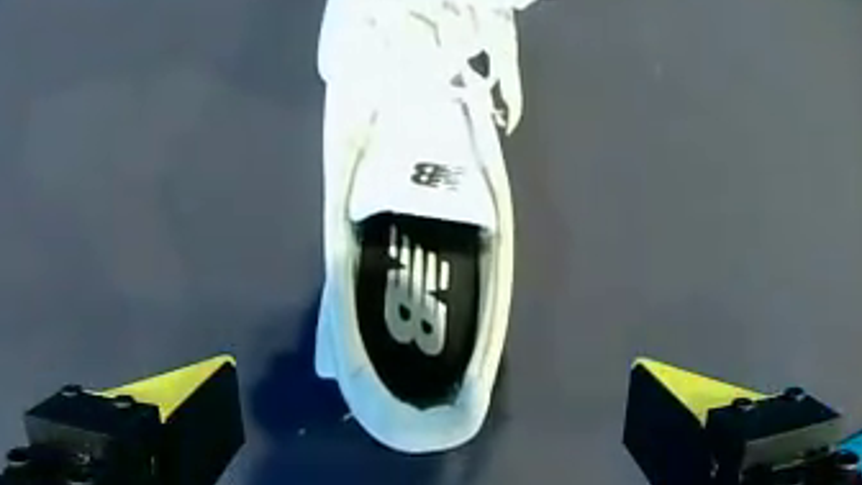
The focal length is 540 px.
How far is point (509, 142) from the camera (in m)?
0.311
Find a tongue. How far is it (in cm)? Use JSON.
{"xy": [419, 168], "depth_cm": 19.4}
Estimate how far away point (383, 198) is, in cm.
18.7
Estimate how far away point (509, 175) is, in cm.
30.8
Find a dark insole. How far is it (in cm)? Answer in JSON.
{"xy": [419, 265], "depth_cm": 19.8}
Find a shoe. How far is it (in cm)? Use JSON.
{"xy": [419, 52], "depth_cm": 22.1}
